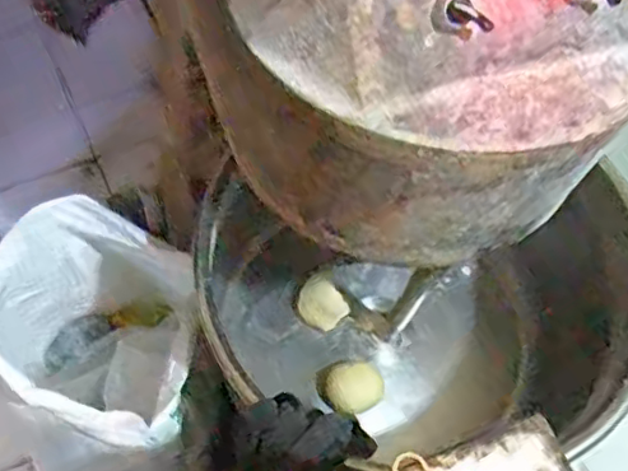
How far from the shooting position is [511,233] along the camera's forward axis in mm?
749

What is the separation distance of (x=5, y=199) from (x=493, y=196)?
1419 mm

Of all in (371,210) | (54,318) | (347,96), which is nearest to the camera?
(347,96)

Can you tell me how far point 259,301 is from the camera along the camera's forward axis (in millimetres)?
1124

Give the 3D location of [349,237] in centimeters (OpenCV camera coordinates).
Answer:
(3.4, 0.2, 73.7)

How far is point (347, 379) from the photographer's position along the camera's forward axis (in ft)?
3.399

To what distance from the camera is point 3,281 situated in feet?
3.118

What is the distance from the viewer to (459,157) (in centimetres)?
57.7

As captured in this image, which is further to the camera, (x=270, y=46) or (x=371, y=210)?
(x=371, y=210)

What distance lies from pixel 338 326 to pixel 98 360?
365 millimetres

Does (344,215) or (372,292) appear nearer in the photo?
(344,215)

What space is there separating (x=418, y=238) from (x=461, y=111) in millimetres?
160

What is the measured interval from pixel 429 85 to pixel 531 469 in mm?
333

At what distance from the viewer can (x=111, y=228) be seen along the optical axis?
1043mm

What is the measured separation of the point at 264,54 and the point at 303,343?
1.996 ft

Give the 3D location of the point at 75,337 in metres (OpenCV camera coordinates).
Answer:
(-0.393, 0.170, 1.156)

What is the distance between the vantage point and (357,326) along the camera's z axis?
43.58 inches

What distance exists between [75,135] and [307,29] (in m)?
1.248

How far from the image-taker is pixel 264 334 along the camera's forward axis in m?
1.120

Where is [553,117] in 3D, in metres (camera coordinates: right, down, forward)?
(0.185, -0.092, 0.601)

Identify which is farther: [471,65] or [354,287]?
[354,287]

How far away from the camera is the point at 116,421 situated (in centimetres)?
82.3

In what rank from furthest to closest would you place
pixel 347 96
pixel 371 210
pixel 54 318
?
pixel 54 318 → pixel 371 210 → pixel 347 96
